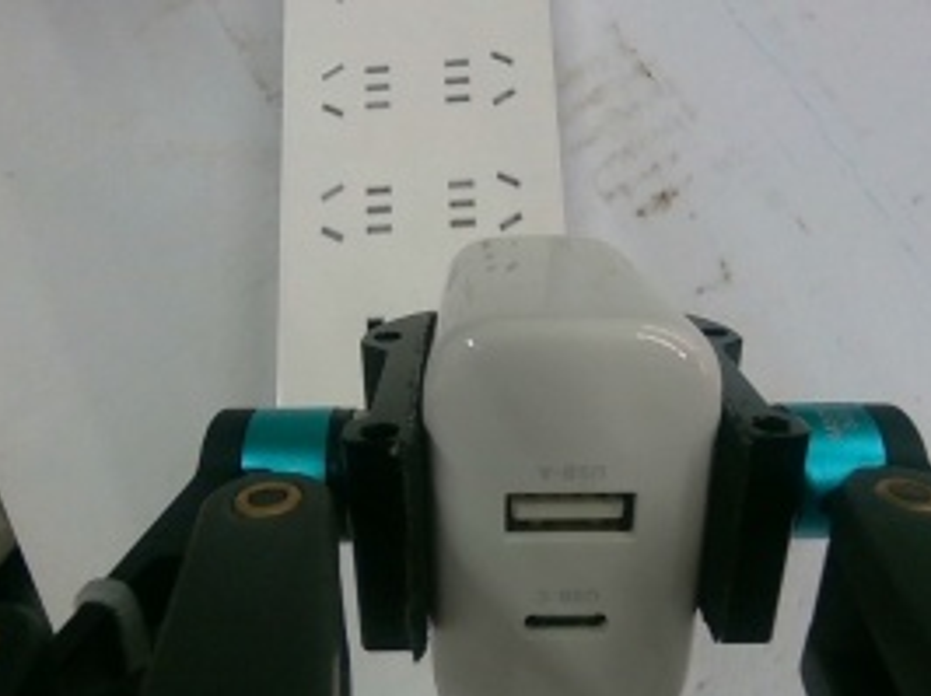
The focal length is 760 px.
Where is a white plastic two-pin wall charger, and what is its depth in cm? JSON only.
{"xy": [572, 372], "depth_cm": 8.3}
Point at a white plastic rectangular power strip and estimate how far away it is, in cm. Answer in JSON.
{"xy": [418, 78], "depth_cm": 23.8}
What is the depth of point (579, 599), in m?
0.094
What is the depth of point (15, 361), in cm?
25.9
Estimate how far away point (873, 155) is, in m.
0.254
